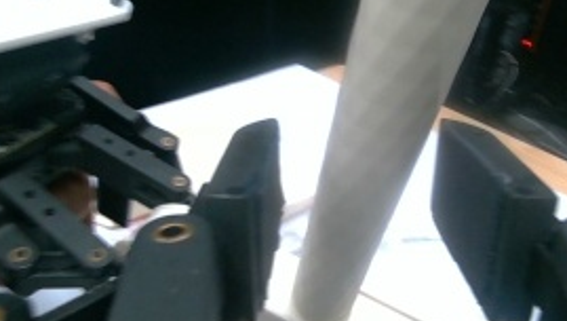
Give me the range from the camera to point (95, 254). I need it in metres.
About 0.171 m.
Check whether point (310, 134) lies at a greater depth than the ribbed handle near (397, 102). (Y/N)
Y.
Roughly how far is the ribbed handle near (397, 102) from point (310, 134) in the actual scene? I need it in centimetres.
About 43.2 cm.
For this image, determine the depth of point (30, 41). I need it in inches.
About 6.1 in.
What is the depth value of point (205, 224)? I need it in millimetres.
About 72 mm.
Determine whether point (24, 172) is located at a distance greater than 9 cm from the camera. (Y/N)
Y.
